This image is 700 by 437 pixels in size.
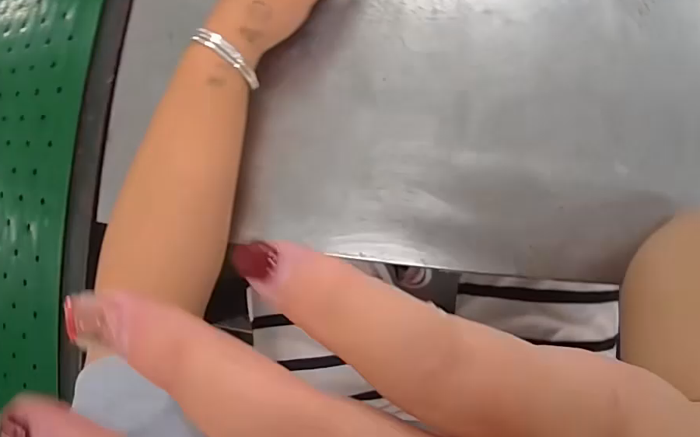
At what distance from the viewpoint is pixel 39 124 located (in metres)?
0.42

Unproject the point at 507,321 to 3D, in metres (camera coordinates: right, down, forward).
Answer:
(0.155, 0.101, 0.442)

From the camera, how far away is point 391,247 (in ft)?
1.12

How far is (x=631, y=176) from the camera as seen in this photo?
0.996 feet

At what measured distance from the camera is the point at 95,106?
40.2 cm

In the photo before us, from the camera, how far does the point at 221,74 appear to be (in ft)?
1.02

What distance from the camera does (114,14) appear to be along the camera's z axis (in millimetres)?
405

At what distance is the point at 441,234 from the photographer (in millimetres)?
337

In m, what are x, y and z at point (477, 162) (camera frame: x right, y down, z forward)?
(0.092, -0.039, 0.332)

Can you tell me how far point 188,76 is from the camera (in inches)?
12.27

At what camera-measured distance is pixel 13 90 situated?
0.44 metres
